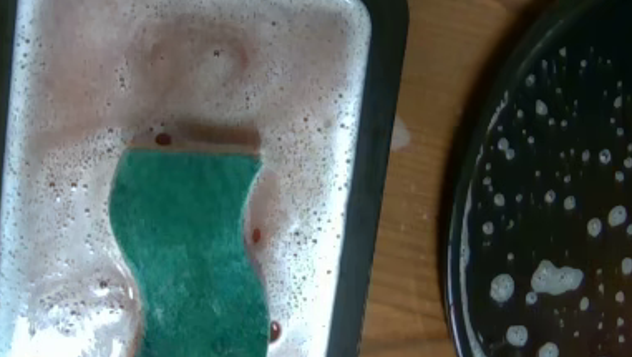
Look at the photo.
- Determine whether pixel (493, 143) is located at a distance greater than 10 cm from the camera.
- yes
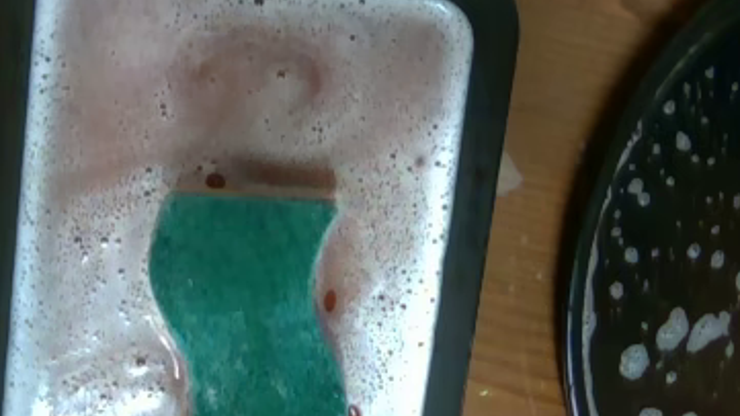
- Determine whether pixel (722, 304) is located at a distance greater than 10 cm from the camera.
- yes
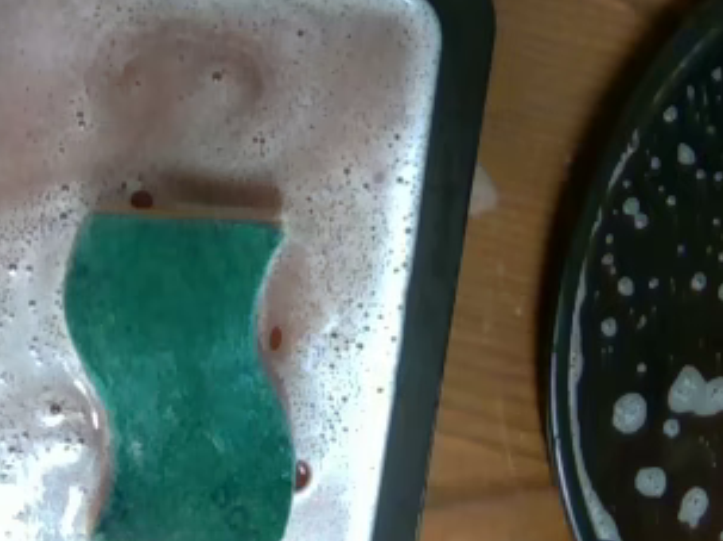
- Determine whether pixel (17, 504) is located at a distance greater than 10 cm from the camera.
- yes
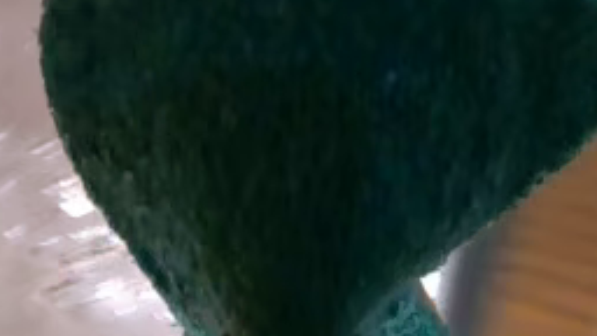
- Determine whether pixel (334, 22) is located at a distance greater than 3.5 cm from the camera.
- yes
